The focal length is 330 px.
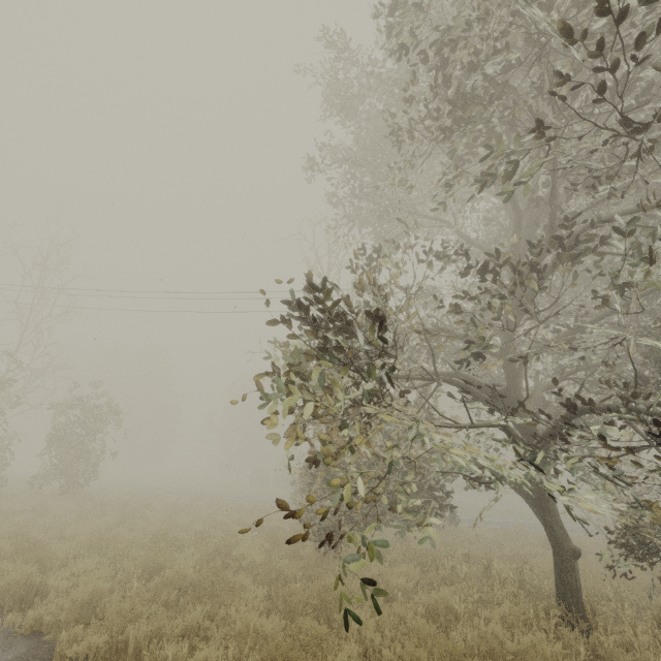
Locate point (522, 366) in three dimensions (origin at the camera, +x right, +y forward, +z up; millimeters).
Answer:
(4450, 7676, -828)

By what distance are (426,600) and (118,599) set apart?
17.5ft

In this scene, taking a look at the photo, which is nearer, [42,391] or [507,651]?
[507,651]

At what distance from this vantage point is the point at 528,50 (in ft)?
19.1

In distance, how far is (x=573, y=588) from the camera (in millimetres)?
5852

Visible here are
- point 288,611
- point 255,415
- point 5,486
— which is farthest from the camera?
point 255,415

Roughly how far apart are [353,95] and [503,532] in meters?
18.3

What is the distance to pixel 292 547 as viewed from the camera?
8.91 metres

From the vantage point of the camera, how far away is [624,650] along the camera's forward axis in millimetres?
4762

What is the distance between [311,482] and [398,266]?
266 inches

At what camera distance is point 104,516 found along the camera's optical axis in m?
10.6

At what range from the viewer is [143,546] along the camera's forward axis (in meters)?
8.35

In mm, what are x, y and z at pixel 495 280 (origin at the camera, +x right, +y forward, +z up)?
(2488, 4992, 757)

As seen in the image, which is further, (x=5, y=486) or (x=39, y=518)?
(x=5, y=486)

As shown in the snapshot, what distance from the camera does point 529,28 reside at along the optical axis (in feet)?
13.3

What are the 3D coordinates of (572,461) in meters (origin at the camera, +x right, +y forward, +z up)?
(3.46, 4.72, -1.87)

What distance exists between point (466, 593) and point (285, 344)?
5953mm

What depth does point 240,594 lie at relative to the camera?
5.95 metres

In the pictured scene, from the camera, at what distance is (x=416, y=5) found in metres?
4.98

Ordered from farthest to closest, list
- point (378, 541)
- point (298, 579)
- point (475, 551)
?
point (475, 551), point (298, 579), point (378, 541)

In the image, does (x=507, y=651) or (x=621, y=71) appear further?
(x=621, y=71)
